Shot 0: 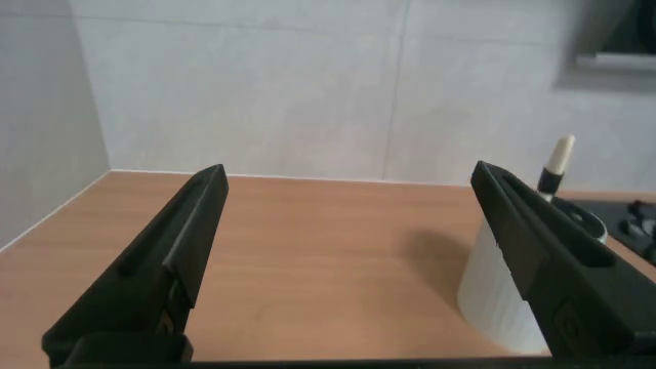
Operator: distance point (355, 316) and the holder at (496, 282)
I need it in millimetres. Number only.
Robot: 213
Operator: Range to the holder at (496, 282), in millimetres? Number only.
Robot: 446
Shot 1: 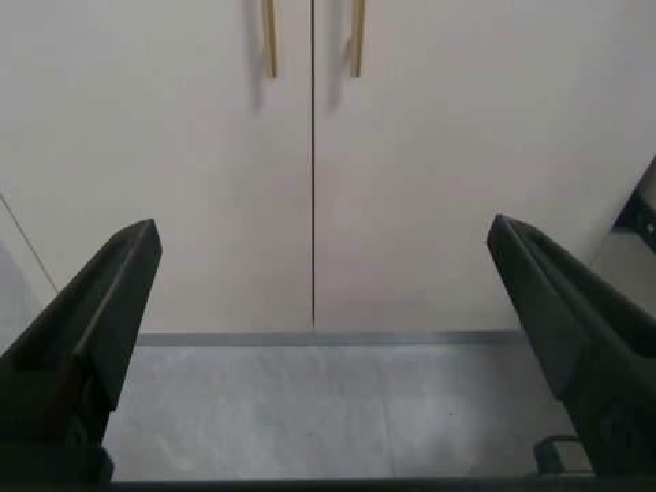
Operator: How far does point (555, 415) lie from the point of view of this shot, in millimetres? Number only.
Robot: 813
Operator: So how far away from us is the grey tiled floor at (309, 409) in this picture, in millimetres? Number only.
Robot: 808
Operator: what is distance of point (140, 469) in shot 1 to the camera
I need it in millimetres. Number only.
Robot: 723
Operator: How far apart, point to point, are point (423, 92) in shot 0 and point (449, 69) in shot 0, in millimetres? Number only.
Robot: 83
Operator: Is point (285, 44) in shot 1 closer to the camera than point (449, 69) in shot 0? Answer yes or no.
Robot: yes
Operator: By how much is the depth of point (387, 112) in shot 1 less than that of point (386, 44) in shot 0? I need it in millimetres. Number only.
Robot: 323
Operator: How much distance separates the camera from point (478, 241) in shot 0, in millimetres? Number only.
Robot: 471
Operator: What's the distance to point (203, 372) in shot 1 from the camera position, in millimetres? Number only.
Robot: 847
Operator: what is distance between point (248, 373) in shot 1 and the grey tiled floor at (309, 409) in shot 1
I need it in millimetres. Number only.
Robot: 138
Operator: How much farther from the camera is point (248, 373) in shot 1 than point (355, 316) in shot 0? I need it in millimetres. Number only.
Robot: 331
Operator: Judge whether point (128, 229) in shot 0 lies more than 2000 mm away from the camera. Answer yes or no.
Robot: no
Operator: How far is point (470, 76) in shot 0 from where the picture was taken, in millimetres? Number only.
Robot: 851
